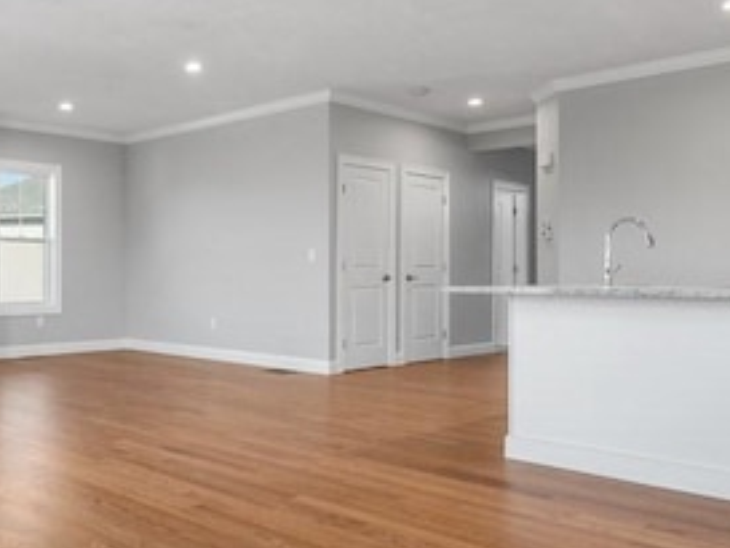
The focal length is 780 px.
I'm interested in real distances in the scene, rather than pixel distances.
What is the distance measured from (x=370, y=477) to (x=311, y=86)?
4.56 meters

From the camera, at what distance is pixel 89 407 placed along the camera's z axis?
536 cm

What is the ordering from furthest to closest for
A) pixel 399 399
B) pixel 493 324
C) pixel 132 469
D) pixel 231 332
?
pixel 493 324
pixel 231 332
pixel 399 399
pixel 132 469

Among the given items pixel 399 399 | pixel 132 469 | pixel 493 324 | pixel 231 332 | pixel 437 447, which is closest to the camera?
pixel 132 469

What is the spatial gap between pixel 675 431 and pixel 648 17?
308 cm

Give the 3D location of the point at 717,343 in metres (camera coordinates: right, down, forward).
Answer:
(1.50, 0.31, 3.83)

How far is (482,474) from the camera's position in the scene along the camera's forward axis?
3997 millimetres

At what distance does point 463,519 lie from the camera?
3.26 metres

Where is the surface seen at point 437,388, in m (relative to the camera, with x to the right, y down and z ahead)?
(0.56, 0.99, 6.90)

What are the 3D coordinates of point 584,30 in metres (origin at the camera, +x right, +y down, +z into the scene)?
(1.49, -1.73, 6.00)

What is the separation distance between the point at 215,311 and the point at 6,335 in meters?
2.39

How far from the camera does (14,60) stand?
5965mm

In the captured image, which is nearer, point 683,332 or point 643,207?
point 683,332

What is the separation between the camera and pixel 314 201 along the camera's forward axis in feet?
25.4

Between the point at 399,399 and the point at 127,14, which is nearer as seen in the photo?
the point at 127,14

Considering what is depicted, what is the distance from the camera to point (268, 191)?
811 cm

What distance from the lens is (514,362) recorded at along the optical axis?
4398 mm

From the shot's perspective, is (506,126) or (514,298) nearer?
(514,298)

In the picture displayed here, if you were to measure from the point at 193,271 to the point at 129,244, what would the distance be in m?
1.21

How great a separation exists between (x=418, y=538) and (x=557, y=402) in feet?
4.89

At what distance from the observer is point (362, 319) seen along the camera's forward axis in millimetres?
8135

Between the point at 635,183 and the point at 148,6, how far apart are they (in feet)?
14.0

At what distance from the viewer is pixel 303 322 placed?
783cm
